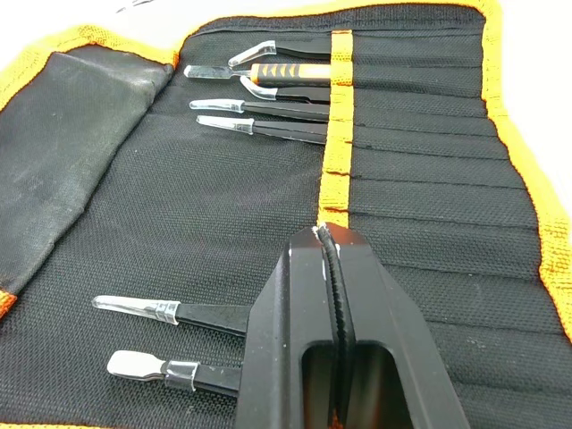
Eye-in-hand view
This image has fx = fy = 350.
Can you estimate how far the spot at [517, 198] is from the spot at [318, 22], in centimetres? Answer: ~13.5 centimetres
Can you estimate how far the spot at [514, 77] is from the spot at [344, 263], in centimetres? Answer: ~15.3 centimetres
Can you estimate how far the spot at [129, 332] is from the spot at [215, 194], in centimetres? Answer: ~5.5 centimetres
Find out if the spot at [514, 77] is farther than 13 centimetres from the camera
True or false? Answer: True
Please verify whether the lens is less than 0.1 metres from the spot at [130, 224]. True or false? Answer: False
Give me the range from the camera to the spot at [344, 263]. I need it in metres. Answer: ~0.072 metres
